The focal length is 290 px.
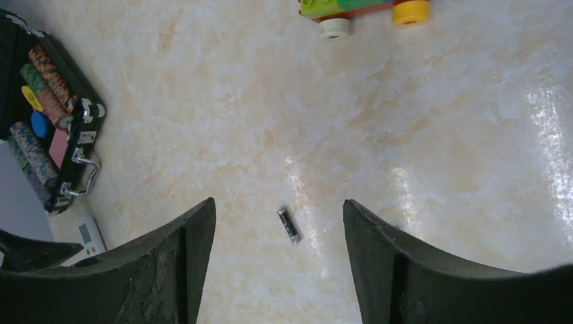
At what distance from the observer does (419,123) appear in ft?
0.83

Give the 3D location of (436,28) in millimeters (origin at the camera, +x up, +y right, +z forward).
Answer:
(111, 121, 235)

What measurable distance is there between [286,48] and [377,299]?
26.8 centimetres

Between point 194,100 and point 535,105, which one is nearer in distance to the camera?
point 535,105

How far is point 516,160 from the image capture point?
0.22 meters

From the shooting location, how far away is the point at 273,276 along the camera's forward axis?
0.37m

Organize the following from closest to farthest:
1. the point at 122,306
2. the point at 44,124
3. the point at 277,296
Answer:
the point at 122,306
the point at 277,296
the point at 44,124

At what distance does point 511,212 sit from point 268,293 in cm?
28.1

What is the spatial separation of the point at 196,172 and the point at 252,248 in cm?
13.0

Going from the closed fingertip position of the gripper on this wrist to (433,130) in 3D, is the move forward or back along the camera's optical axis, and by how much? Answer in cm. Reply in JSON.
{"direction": "forward", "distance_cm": 10.0}

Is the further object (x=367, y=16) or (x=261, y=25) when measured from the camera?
(x=261, y=25)

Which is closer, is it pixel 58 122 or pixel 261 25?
pixel 261 25

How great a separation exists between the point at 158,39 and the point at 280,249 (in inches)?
12.77

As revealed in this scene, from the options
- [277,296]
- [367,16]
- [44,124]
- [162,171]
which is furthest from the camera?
[44,124]

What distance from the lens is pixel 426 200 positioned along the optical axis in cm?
26.1

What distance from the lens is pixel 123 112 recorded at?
46.7 cm

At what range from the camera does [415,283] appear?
0.07 m

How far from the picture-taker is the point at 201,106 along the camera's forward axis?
14.91 inches

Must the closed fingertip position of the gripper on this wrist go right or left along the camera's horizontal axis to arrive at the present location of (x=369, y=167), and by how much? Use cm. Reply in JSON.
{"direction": "right", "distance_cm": 8.4}

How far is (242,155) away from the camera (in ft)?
1.18

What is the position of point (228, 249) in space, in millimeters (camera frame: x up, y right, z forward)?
(-117, -80, 399)

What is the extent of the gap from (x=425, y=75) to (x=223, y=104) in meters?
0.23

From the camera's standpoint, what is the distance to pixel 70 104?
472 millimetres

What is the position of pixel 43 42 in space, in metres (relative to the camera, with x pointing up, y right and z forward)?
(0.208, -0.417, 0.495)

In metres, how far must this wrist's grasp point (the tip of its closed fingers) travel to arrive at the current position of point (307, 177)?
0.17

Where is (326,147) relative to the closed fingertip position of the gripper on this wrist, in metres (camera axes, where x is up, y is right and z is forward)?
(0.037, 0.044, 0.153)

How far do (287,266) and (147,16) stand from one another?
38.4cm
